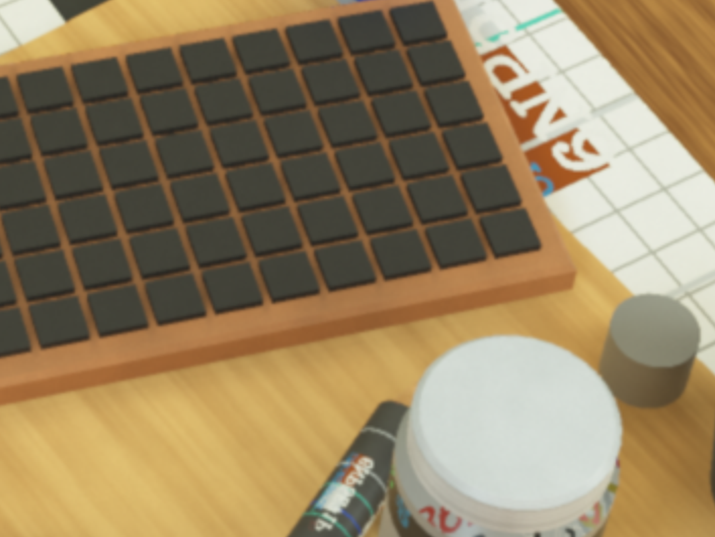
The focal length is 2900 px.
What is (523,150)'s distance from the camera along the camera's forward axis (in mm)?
998

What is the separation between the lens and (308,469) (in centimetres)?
90.7

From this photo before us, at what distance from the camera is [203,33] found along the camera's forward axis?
995 millimetres

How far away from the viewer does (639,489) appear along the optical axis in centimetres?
91.4

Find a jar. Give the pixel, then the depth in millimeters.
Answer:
(489, 527), 753 millimeters

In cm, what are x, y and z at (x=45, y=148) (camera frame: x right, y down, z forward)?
(-10.3, -3.9, 95.4)

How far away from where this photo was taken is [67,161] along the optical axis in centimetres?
95.1

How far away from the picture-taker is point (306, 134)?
3.176ft

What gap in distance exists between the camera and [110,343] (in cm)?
91.2

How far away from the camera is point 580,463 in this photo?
2.471 feet
